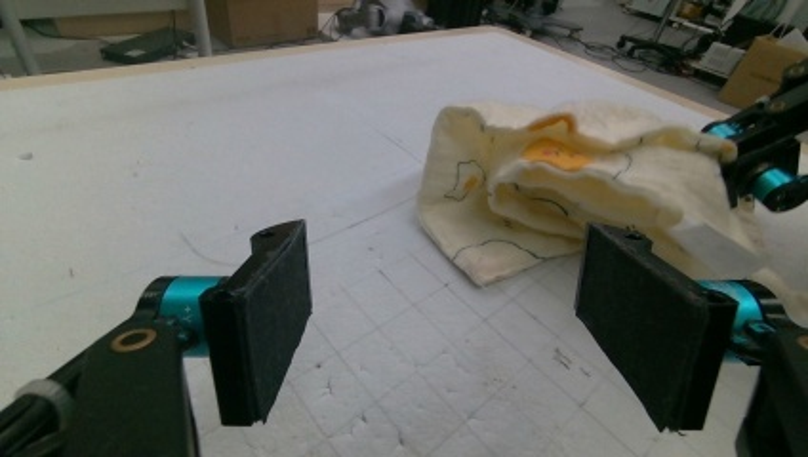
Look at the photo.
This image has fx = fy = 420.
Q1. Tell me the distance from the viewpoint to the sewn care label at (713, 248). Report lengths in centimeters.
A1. 16.1

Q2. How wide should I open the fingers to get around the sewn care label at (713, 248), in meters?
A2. 0.013

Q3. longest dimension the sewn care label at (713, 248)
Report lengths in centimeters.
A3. 3.5

